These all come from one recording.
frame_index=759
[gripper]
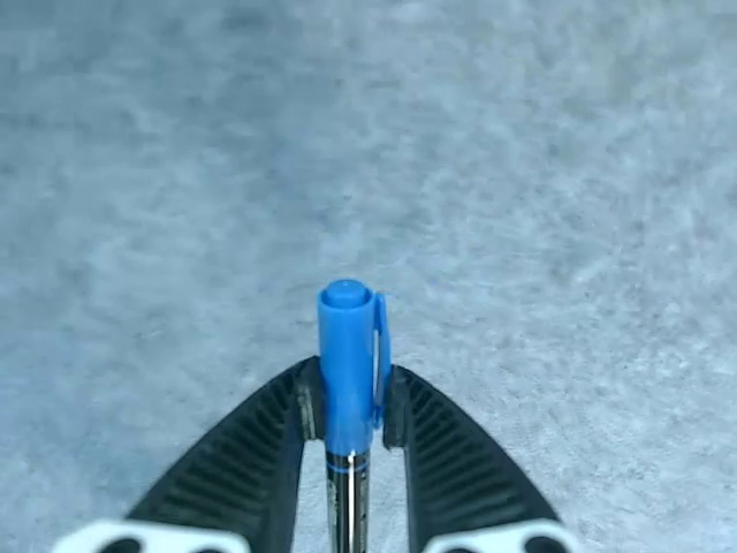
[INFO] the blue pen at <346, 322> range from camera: 11.6 centimetres.
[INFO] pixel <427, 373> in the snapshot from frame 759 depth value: 20.0 centimetres.
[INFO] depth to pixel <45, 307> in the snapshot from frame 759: 19.6 centimetres.
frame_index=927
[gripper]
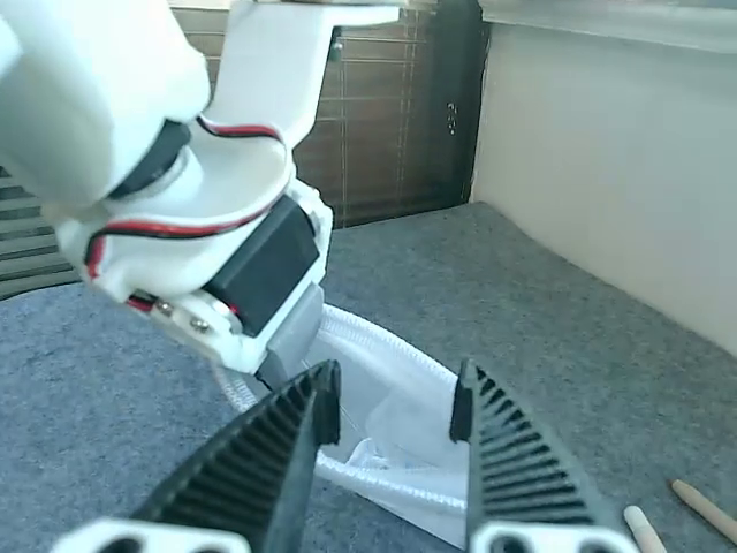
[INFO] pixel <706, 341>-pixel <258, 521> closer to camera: Pixel <258, 521>.
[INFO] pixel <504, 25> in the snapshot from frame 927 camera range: 63.2 centimetres.
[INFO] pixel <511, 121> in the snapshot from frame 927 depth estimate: 65.9 centimetres.
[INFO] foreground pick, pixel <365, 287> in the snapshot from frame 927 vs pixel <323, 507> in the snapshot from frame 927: Pixel <323, 507> in the snapshot from frame 927.
